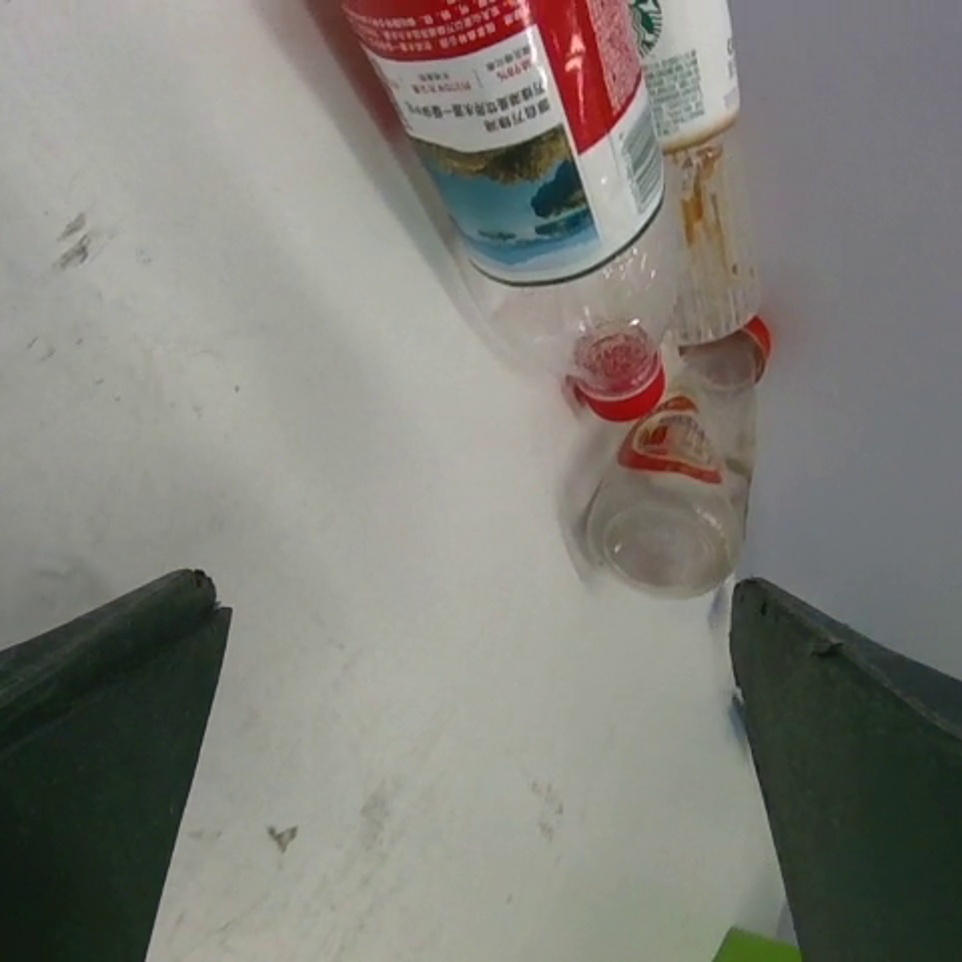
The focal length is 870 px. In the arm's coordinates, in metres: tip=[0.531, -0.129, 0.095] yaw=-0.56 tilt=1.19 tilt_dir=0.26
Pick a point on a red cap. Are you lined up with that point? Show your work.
Red cap: at (626, 409)
Spot straight below the gripper: (171, 541)
Error right in the image ~ 0.182 m
Error up in the image ~ 0.022 m
Image right, in the arm's axes = (cos(yaw), sin(yaw)) = (cos(-0.56), sin(-0.56)) = (0.847, -0.531)
Image up, in the arm's axes = (-sin(yaw), cos(yaw)) = (0.531, 0.847)
Move = error right * image right + error up * image up = 0.182 * (0.847, -0.531) + 0.022 * (0.531, 0.847) = (0.166, -0.078) m
Goal = tip + move = (0.531, -0.129) + (0.166, -0.078) = (0.697, -0.207) m
Length of the move = sqrt(0.166**2 + (-0.078)**2) = 0.183 m
Lined up (within 0.02 m)? 0.183 >= 0.02, so no
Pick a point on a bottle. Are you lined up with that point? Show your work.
Bottle: at (514, 79)
Spot straight below the gripper: (171, 541)
Error right in the image ~ 0.051 m
Error up in the image ~ 0.101 m
Image right, in the arm's axes = (cos(yaw), sin(yaw)) = (cos(-0.56), sin(-0.56)) = (0.847, -0.531)
Image up, in the arm's axes = (-sin(yaw), cos(yaw)) = (0.531, 0.847)
Move = error right * image right + error up * image up = 0.051 * (0.847, -0.531) + 0.101 * (0.531, 0.847) = (0.097, 0.058) m
Goal = tip + move = (0.531, -0.129) + (0.097, 0.058) = (0.628, -0.071) m
Length of the move = sqrt(0.097**2 + 0.058**2) = 0.113 m
Lined up (within 0.02 m)? 0.113 >= 0.02, so no
